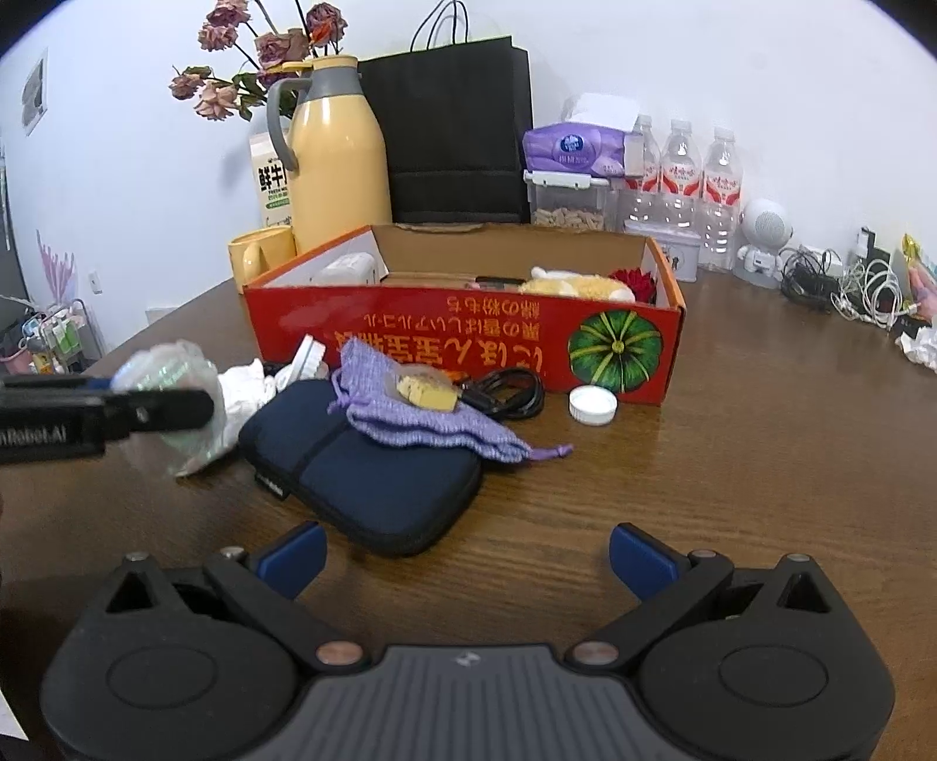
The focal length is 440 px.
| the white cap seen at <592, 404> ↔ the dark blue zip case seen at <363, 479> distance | 148 mm |
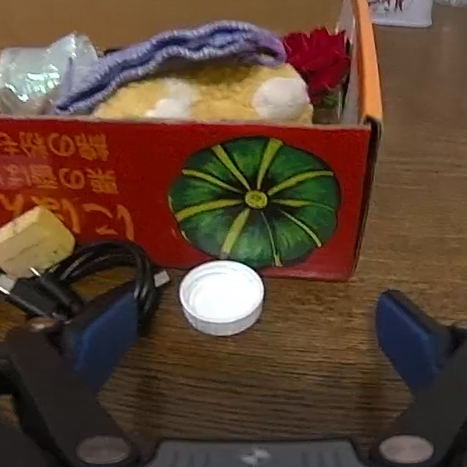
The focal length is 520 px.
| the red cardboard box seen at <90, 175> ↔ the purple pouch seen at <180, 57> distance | 58 mm |
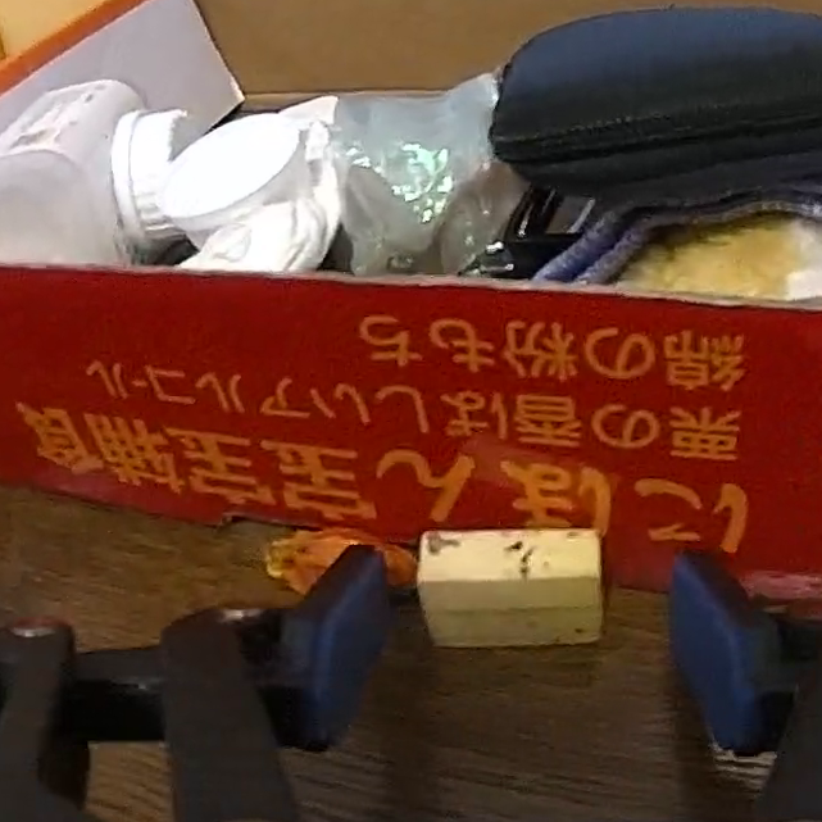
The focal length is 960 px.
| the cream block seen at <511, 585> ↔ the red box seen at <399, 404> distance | 36 mm |
